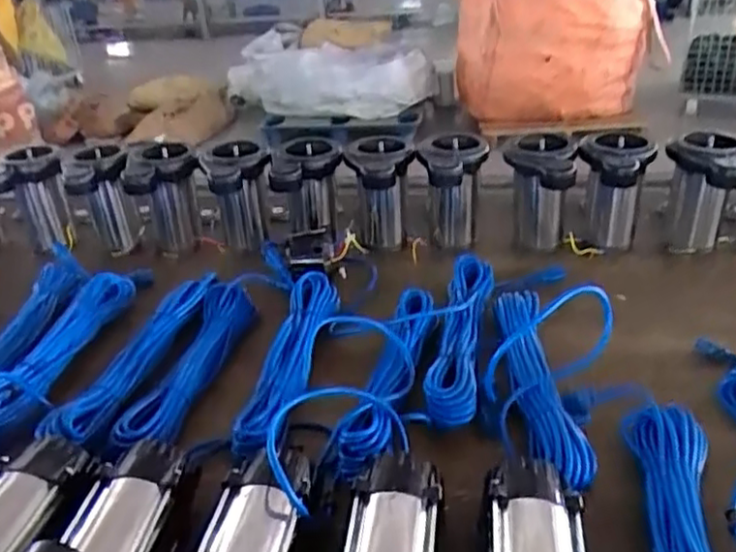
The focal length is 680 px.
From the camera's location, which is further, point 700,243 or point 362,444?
point 700,243

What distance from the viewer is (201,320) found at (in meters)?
1.144

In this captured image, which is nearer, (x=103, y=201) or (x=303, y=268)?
(x=303, y=268)

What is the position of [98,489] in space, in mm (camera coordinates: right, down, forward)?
(-278, 220, 702)

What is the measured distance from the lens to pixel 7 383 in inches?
34.22

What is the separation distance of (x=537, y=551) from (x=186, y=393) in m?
0.497

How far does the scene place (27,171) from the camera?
125.3 cm

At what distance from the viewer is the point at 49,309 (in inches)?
42.45

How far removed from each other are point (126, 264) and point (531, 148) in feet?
2.684

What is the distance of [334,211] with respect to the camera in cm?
149.5

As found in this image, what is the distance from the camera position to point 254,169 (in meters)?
1.253

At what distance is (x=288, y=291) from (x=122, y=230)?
1.410 ft

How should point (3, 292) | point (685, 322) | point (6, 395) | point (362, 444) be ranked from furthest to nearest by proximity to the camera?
point (3, 292)
point (685, 322)
point (6, 395)
point (362, 444)

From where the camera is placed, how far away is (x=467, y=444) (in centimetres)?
81.2

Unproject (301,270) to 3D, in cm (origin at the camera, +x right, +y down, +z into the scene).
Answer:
(-11.0, -0.9, 112.6)

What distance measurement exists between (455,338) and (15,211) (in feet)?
3.098

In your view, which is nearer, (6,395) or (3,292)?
(6,395)

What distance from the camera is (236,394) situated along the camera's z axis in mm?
1152

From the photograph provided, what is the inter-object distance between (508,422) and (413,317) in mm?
210

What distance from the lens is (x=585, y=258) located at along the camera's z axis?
3.893 feet

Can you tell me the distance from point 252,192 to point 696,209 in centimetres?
78.8

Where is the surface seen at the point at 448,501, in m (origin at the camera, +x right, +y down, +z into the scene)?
(0.088, 0.246, 0.743)

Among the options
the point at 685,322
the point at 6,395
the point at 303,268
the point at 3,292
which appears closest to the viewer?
the point at 6,395
